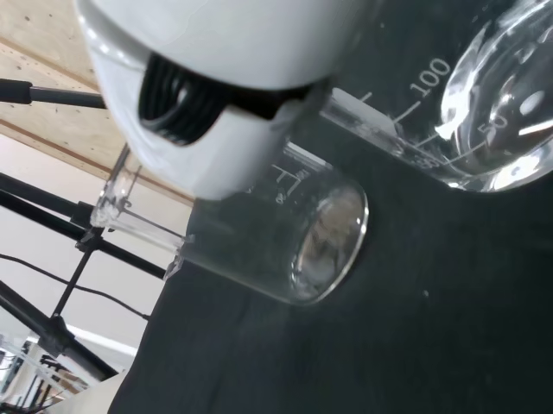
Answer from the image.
Which of these two is further from the camera: the spot at pixel (135, 375), the spot at pixel (511, 251)? Tell me briefly.
=> It would be the spot at pixel (135, 375).
Not the pixel distance, the real one: how far is the spot at pixel (52, 172) from the spot at pixel (135, 375)? Tell me briefly.
=> Straight line: 164.9 cm.
The spot at pixel (52, 172) closer than 89 cm to the lens? (Y/N)
=> N
Is the gap between the camera and the spot at pixel (340, 233) smaller than 40 cm? (Y/N)
=> Y
Straight-line distance, the spot at pixel (511, 251) to the spot at pixel (52, 48)? Tell me briefly.
=> It comes to 157.0 cm.
Depth estimate for the spot at pixel (135, 192), please. Tell me briefly.
=> 20.1 cm from the camera.
